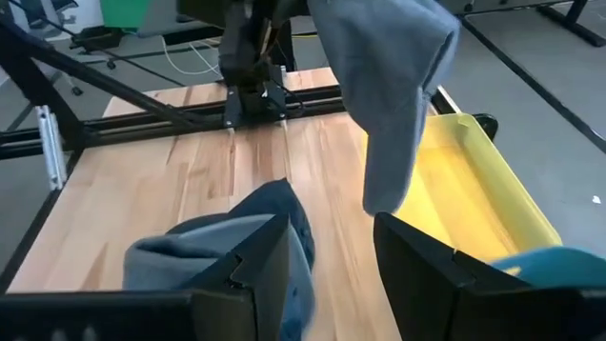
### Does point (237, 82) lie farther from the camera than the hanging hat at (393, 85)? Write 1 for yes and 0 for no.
1

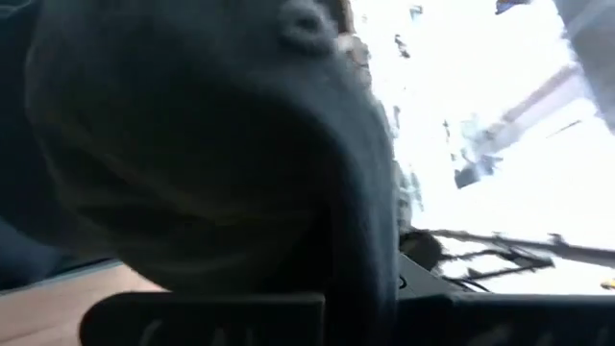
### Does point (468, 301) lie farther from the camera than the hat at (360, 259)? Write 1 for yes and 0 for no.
0

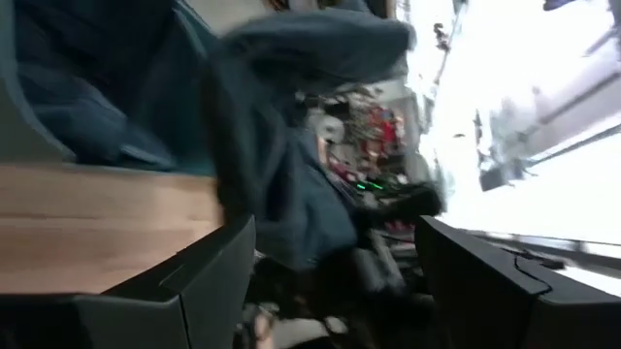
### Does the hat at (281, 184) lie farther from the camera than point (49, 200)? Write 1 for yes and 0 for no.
0

